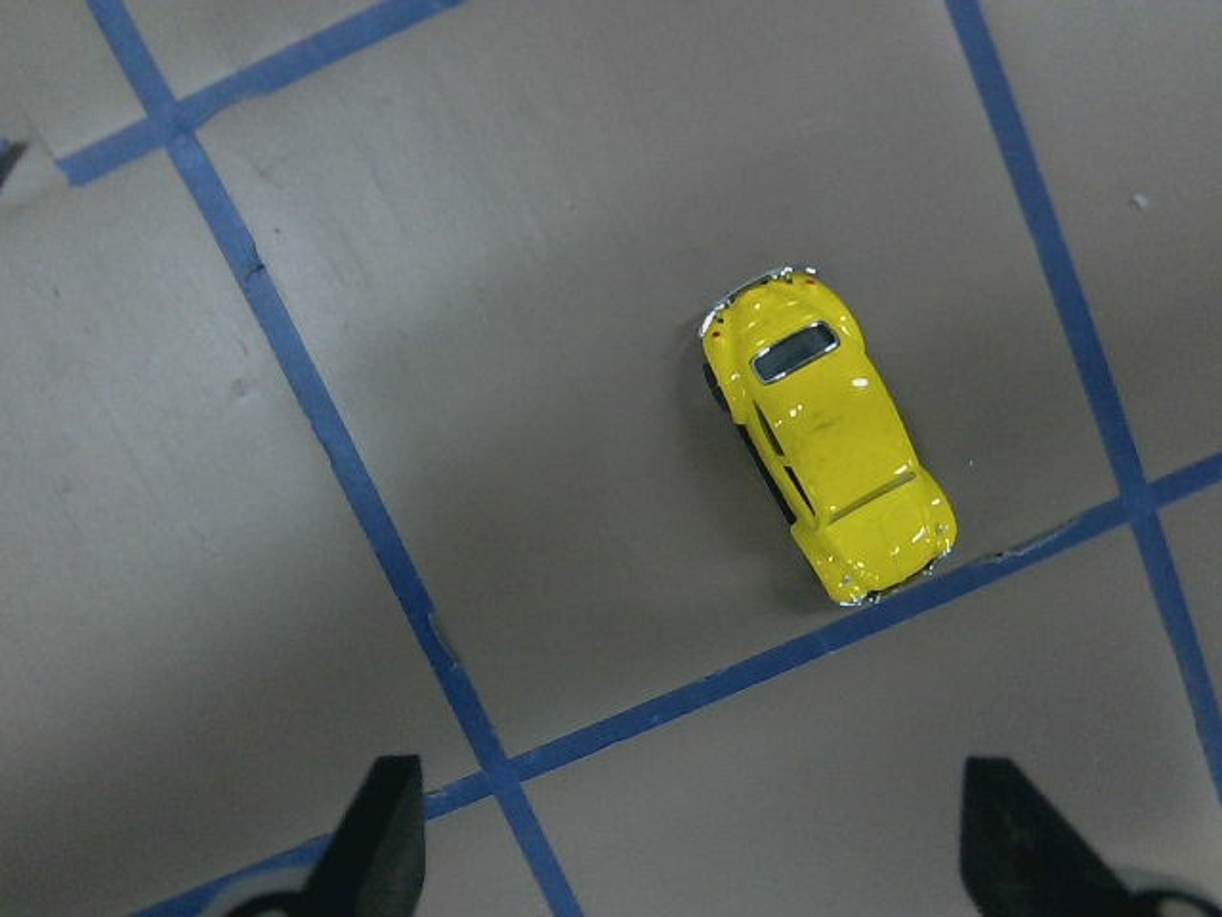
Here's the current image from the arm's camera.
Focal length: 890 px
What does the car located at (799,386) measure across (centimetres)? 4.5cm
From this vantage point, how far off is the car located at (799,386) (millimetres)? 259mm
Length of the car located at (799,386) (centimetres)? 10.8cm
